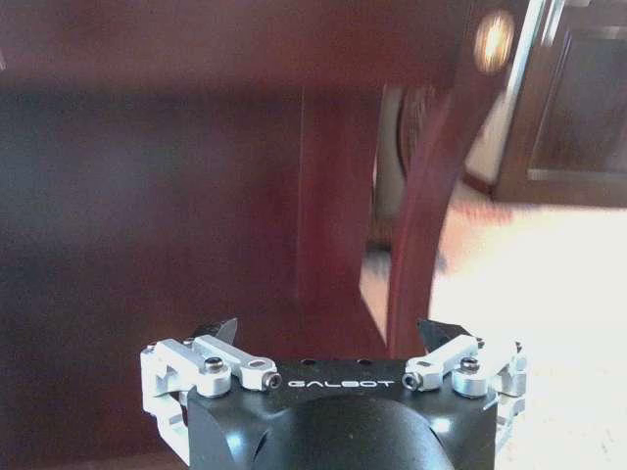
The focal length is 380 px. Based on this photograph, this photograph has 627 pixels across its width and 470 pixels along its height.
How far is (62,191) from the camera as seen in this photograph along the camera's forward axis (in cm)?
66.0
